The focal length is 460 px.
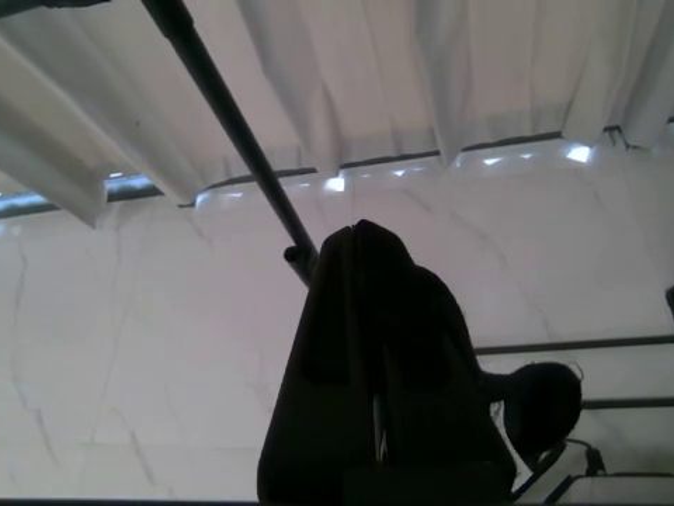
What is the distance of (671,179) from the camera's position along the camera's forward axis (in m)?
1.301

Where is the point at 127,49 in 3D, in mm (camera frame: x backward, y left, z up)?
(-1184, 562, 543)

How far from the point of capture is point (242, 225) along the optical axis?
1.588 metres

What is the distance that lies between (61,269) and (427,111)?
1.462 m

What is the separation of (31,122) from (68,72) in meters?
0.378

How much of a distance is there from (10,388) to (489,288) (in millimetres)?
1606

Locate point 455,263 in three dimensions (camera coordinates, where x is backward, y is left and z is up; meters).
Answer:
(-1.336, -0.344, -0.032)

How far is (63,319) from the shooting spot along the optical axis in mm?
1582

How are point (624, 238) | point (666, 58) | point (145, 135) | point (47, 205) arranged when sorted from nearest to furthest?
1. point (666, 58)
2. point (624, 238)
3. point (145, 135)
4. point (47, 205)

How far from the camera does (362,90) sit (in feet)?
4.397

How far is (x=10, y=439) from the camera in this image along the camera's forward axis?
4.614 feet

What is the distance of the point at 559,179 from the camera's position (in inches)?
54.58

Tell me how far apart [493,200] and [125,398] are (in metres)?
1.295

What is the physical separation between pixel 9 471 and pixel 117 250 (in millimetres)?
783

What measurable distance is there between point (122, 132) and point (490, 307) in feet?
3.885

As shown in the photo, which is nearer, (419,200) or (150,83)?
(150,83)

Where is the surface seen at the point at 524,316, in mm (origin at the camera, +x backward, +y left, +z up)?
(-1216, -494, -170)

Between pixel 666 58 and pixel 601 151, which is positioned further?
pixel 601 151

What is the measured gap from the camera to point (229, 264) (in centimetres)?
152.4

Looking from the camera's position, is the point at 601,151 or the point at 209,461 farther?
the point at 601,151

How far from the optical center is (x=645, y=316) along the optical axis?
3.758ft

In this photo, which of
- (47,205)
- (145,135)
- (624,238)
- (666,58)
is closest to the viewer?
(666,58)

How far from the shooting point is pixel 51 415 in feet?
4.640
